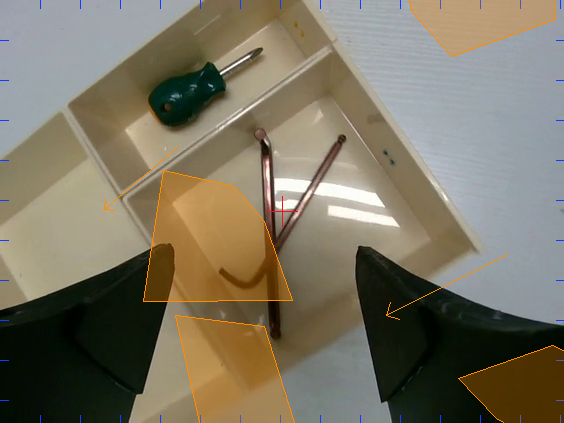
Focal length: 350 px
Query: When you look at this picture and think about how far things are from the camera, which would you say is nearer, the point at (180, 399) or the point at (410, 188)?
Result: the point at (410, 188)
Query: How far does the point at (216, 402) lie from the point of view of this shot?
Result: approx. 23.7 centimeters
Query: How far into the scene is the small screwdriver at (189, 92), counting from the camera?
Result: approx. 25.8 centimeters
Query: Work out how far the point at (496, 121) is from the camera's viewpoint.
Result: approx. 26.4 centimeters
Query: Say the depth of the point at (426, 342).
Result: approx. 7.7 centimeters
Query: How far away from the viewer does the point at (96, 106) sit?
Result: approx. 24.6 centimeters
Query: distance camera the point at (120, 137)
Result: approx. 27.9 centimeters
